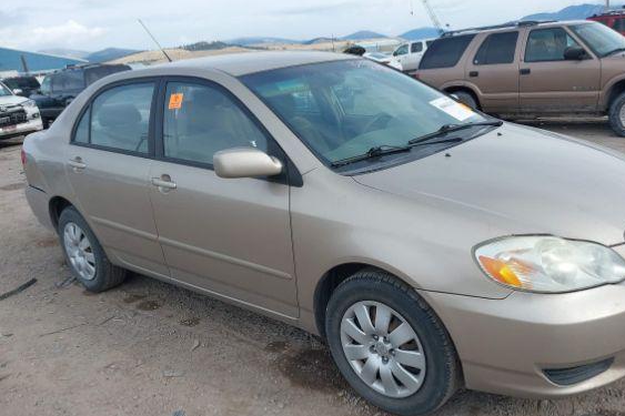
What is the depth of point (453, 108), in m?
3.79
